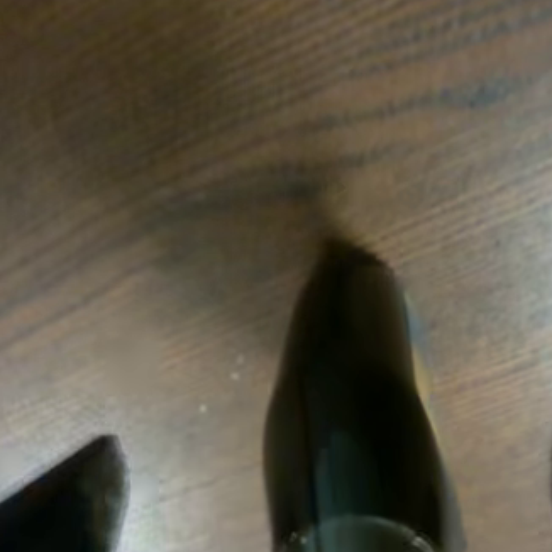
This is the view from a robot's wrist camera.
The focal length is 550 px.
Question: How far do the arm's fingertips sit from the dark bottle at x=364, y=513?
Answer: The dark bottle at x=364, y=513 lies roughly 0.017 meters from the fingertips.

